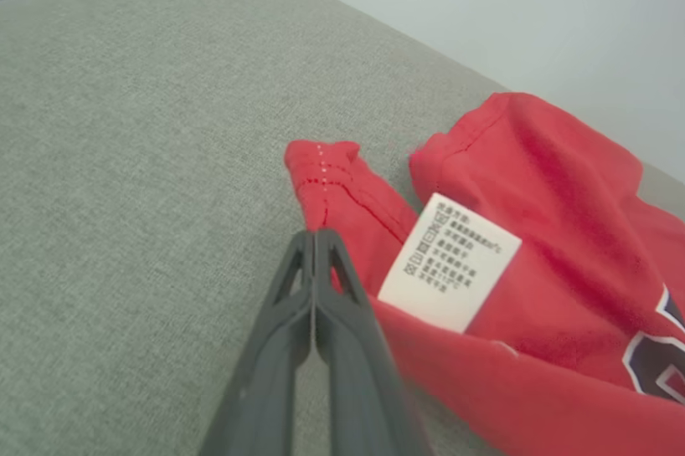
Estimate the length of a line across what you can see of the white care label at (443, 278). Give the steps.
Physical size: about 3.4 cm
Edge pixels: (421, 319), (478, 215)
Apparent size = sqrt((478 - 421)^2 + (319 - 215)^2) = 119 px
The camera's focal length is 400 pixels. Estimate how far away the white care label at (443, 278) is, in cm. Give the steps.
Distance from the camera = focal length * physical size / apparent size = 400 * 3.4 / 119 = 11.4 cm
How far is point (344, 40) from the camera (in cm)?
32.1
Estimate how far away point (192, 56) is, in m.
0.252
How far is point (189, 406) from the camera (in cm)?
13.9
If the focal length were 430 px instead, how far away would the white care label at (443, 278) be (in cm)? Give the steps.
Distance from the camera = focal length * physical size / apparent size = 430 * 3.4 / 119 = 12.3 cm
